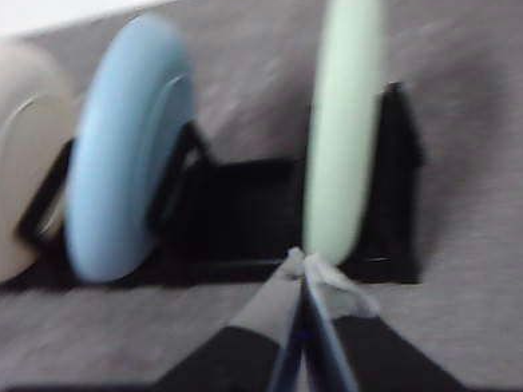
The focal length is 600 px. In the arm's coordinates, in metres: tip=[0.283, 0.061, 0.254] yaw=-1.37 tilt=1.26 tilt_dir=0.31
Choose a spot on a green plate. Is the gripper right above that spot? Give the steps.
Green plate: at (341, 103)
Going straight down, the gripper lands: below the image
Offset right in the image ≈ -0.002 m
Offset up in the image ≈ 0.160 m
Image right, in the arm's axes = (cos(yaw), sin(yaw)) = (cos(-1.37), sin(-1.37)) = (0.199, -0.980)
Image up, in the arm's axes = (-sin(yaw), cos(yaw)) = (0.980, 0.199)
Move = offset right · image right + offset up · image up = -0.002 · (0.199, -0.980) + 0.160 · (0.980, 0.199) = (0.156, 0.034) m
Target = tip + move = (0.283, 0.061) + (0.156, 0.034) = (0.439, 0.095) m
Distance to move = √(0.156² + 0.034²) = 0.160 m
Lined up (within 0.02 m)? 0.160 ≥ 0.02, so no
